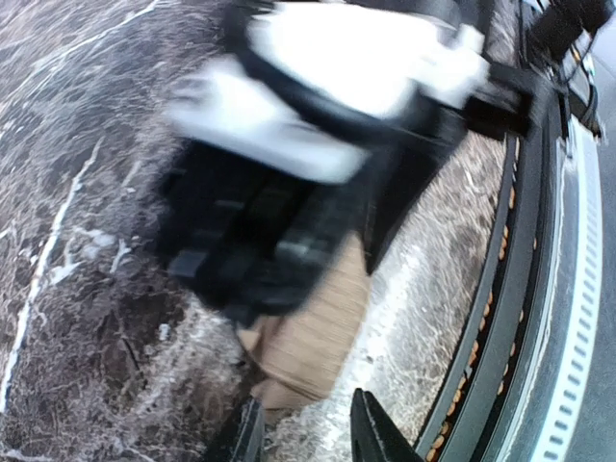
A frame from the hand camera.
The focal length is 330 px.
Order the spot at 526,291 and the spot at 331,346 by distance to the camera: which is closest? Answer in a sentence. Weighing the spot at 526,291 against the spot at 331,346 for camera distance, the nearer is the spot at 331,346.
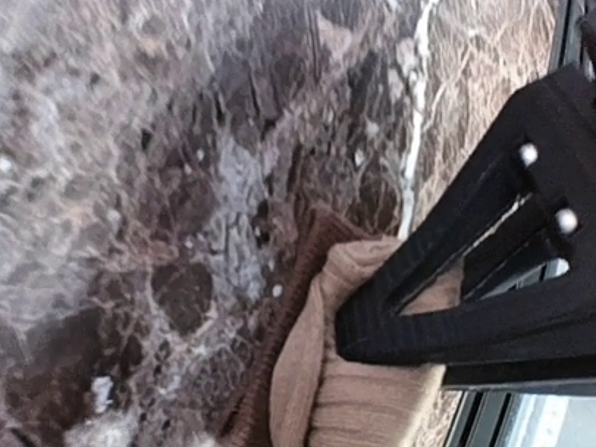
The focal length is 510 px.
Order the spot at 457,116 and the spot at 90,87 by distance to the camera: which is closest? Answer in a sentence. Weighing the spot at 457,116 against the spot at 90,87 for camera distance, the nearer is the spot at 90,87.
